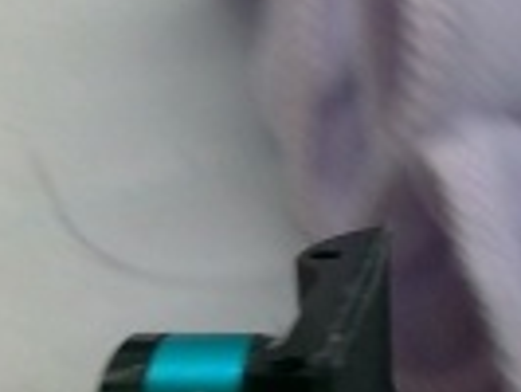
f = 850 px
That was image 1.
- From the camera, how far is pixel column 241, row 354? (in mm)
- 80 millimetres
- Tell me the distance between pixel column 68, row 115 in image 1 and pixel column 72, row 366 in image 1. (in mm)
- 51 millimetres
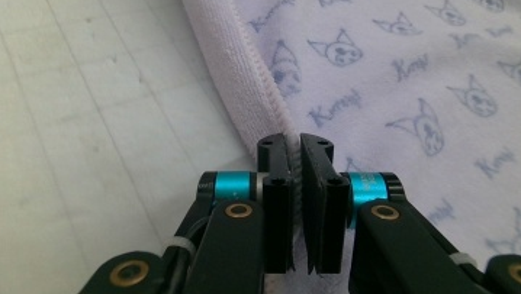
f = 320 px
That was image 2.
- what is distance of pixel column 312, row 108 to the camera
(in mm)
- 129 millimetres
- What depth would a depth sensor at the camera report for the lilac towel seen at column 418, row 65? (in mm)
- 174 millimetres
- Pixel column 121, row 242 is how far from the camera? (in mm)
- 93 millimetres
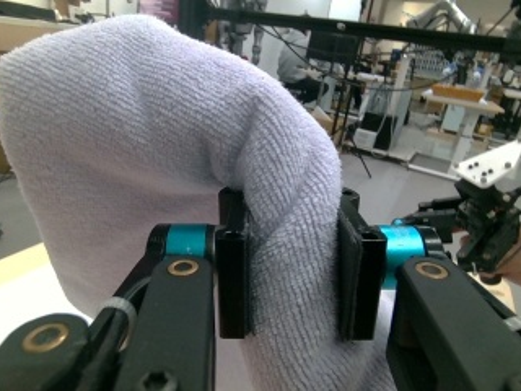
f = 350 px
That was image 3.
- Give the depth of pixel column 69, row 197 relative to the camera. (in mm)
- 95 millimetres
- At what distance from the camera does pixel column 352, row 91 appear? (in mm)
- 3687 millimetres
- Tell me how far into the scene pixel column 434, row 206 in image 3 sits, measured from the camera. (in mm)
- 455 millimetres
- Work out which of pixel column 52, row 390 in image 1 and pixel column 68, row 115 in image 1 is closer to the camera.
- pixel column 52, row 390 in image 1
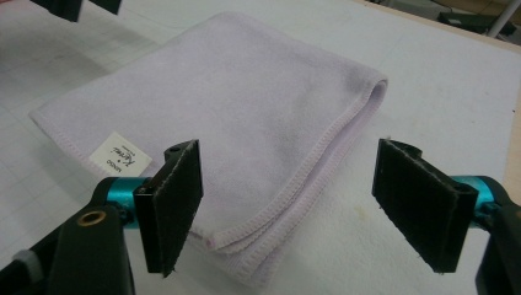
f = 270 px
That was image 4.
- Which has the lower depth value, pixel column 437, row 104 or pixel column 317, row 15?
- pixel column 437, row 104
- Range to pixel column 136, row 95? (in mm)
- 185 millimetres
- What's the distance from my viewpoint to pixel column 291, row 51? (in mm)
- 211 millimetres
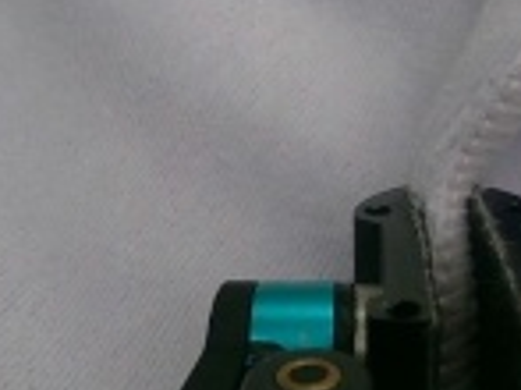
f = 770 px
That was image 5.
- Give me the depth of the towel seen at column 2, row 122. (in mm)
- 150 millimetres
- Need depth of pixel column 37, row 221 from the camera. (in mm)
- 136 millimetres
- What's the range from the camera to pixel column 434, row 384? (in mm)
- 74 millimetres
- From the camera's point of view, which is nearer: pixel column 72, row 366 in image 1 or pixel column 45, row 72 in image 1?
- pixel column 72, row 366 in image 1
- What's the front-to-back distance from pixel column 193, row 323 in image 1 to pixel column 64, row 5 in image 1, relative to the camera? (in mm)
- 47 millimetres
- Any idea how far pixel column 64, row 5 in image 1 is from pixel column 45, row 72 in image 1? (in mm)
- 19 millimetres
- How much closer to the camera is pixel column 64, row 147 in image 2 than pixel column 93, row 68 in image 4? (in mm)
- 153 millimetres
